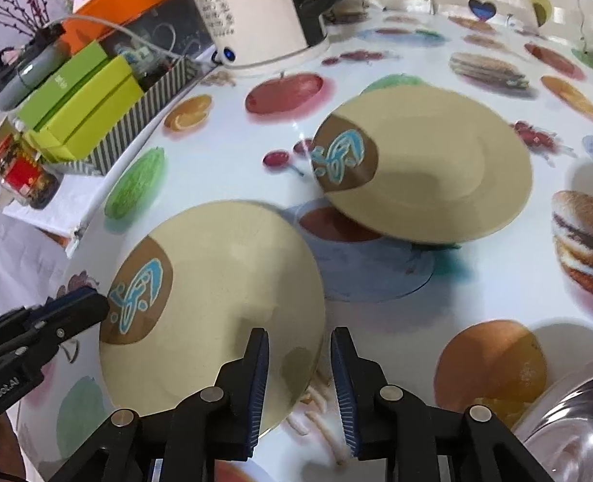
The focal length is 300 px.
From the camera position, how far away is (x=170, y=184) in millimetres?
251

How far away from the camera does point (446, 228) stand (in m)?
0.143

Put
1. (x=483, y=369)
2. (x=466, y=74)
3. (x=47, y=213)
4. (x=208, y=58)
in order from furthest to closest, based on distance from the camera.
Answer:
(x=208, y=58), (x=47, y=213), (x=466, y=74), (x=483, y=369)

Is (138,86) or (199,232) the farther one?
(138,86)

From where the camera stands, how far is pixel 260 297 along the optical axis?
154 millimetres

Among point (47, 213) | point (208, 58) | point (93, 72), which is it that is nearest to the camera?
point (93, 72)

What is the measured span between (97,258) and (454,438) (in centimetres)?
29.3

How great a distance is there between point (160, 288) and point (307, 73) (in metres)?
0.265

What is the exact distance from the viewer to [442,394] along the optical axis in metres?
0.115

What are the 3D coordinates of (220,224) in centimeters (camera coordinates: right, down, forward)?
(-4.8, -1.1, 18.2)

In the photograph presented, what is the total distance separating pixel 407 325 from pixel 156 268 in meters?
0.158

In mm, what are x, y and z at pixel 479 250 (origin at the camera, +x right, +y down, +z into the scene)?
(104, 4, 146)

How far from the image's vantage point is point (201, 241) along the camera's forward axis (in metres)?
0.183

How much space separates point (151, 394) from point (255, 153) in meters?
0.194

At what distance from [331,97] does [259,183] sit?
0.116 metres

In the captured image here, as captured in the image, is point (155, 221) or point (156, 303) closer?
point (156, 303)

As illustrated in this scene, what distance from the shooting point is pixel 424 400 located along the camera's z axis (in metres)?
0.117

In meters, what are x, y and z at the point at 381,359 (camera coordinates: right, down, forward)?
(0.042, 0.058, 0.133)

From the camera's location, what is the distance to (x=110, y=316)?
0.165 m

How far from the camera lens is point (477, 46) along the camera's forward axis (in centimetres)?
26.6

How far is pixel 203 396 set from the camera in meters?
0.072

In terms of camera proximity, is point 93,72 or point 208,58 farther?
point 208,58
